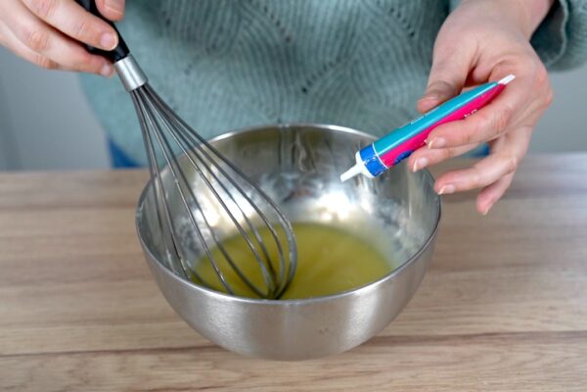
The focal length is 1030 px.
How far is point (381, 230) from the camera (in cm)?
77.8
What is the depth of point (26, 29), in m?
0.692
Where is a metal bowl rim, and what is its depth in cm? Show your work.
Pixel: (302, 299)
Edges: (141, 240), (437, 222)
Apparent size = √((437 − 141)² + (240 − 222)²) = 297 px
Actual size ≈ 17.7 cm
Distance from the camera = focal length × actual size / apparent size = 1030 × 17.7 / 297 = 61.4 cm
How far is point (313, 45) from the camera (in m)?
0.864
